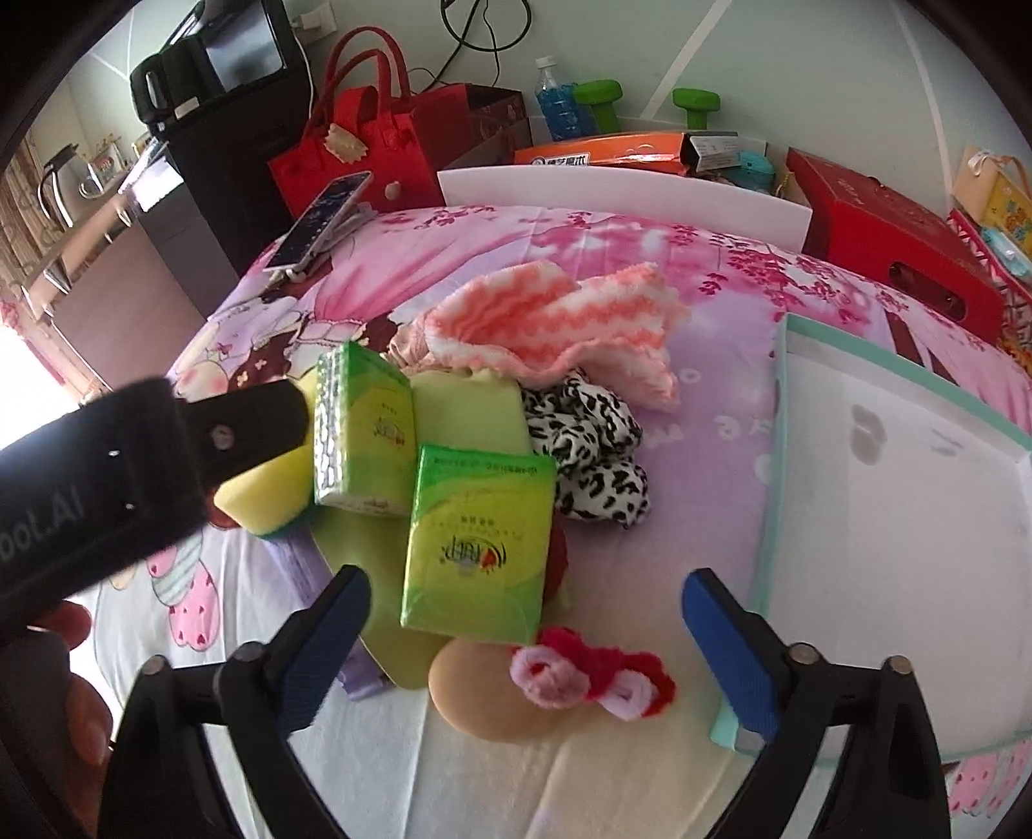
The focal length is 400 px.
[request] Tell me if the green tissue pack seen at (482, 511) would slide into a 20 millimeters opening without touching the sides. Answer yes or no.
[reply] no
